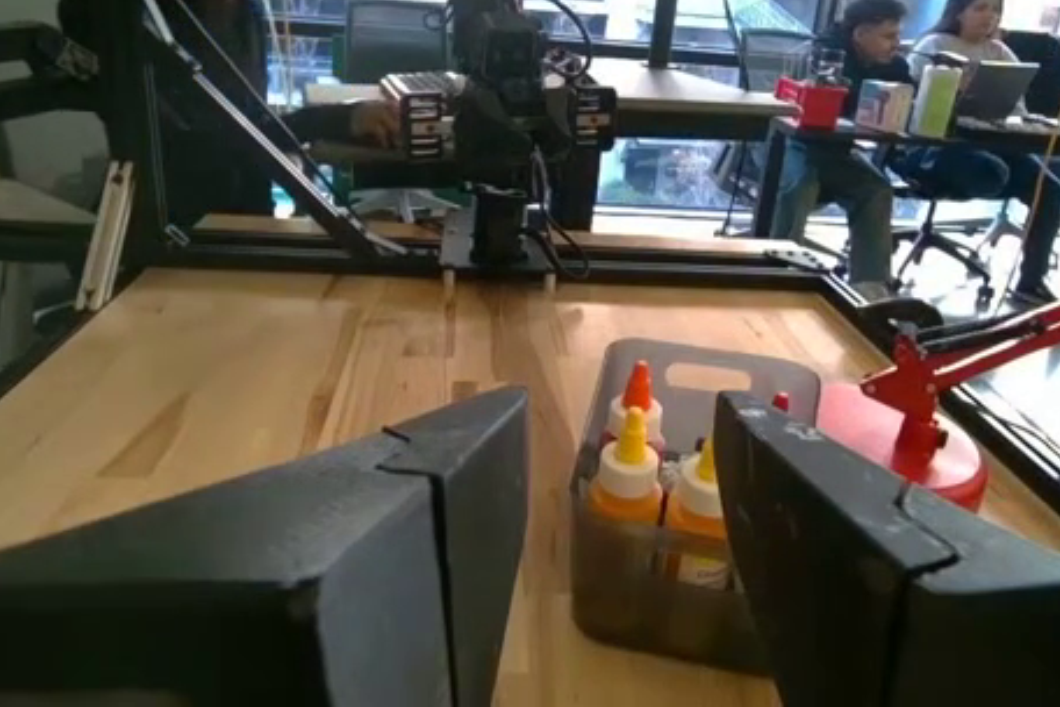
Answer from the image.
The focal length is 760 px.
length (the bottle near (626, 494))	2 in.
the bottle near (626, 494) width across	1 in.
